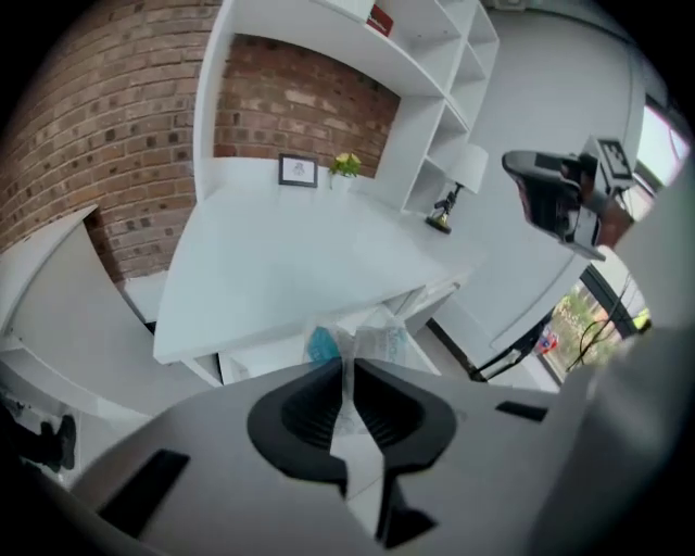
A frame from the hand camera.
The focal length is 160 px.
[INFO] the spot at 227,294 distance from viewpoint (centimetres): 15.1
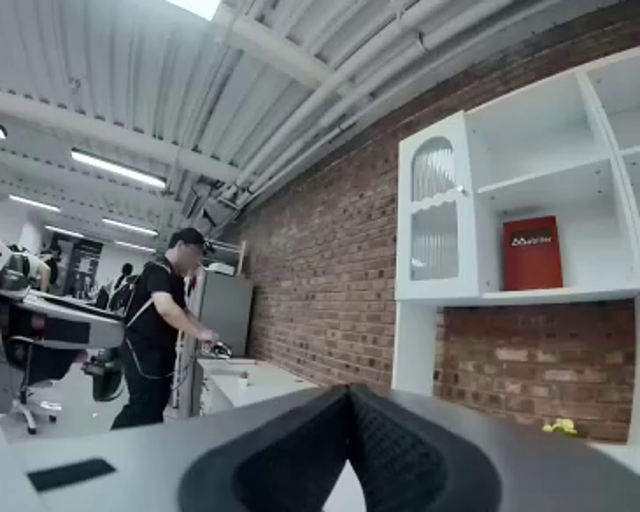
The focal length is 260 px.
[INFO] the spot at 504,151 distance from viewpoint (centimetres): 86.1
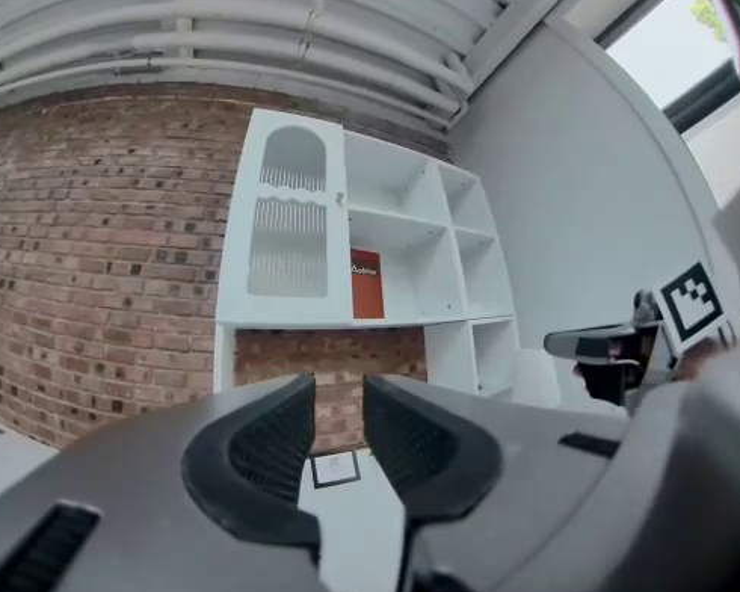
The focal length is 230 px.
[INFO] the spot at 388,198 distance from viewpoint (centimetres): 100.0
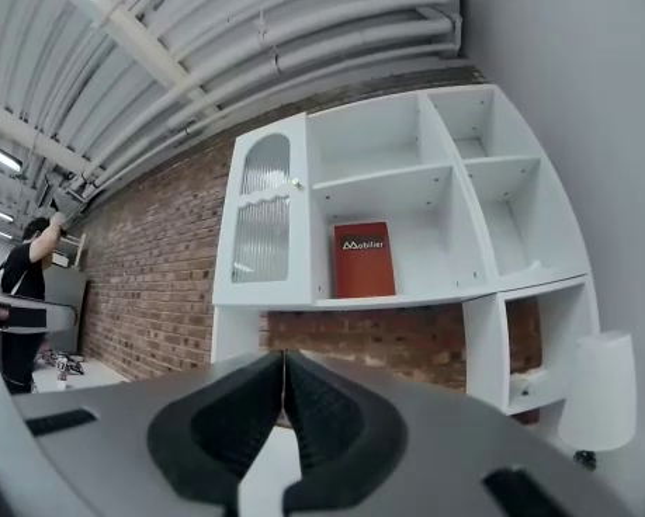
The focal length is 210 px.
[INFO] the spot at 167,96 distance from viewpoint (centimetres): 95.2
